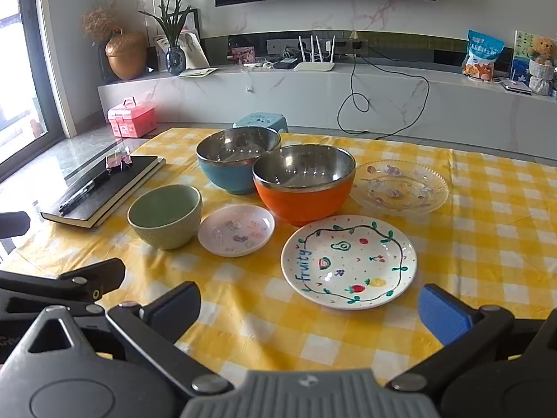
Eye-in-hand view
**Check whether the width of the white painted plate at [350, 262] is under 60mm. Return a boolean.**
False

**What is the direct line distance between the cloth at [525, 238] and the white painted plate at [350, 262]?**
242mm

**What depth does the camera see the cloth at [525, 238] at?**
382mm

